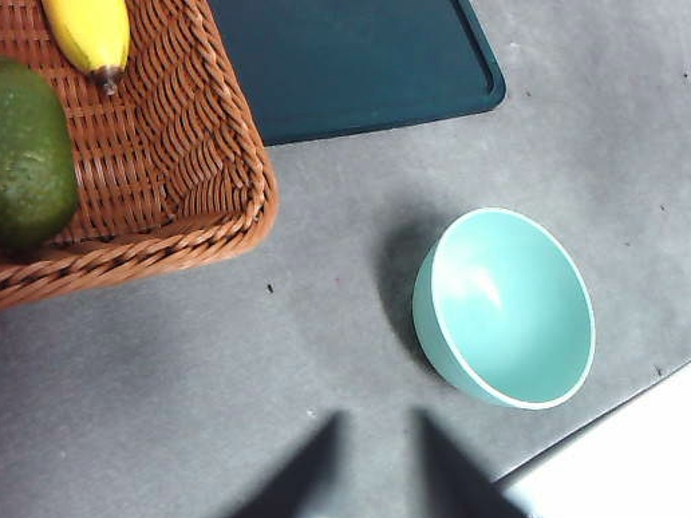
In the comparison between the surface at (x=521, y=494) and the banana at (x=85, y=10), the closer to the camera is the banana at (x=85, y=10).
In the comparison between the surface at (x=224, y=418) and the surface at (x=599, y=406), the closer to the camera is the surface at (x=224, y=418).
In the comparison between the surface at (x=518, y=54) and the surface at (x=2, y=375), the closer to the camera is the surface at (x=2, y=375).
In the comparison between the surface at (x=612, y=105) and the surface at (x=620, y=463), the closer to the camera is the surface at (x=620, y=463).
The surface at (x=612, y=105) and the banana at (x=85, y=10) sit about 0.455 m from each other.
